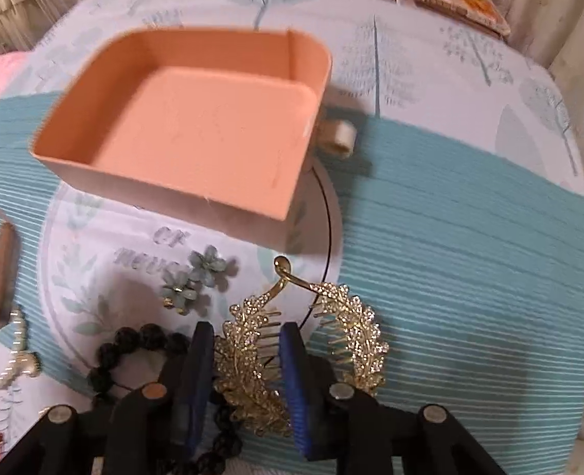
The estimated depth of the gold leaf hair comb near <349, 332> from the camera is 14 cm.
Looking at point <60, 68> and the white clip near <339, 137>, the one further back is point <60, 68>.
The estimated depth of point <205, 228> from the camera is 18 cm.
